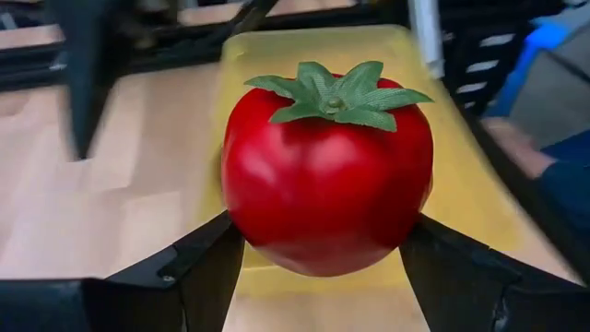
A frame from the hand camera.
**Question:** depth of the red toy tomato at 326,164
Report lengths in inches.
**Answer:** About 2.8 in.

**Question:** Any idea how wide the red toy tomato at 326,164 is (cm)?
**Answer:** About 5.9 cm.

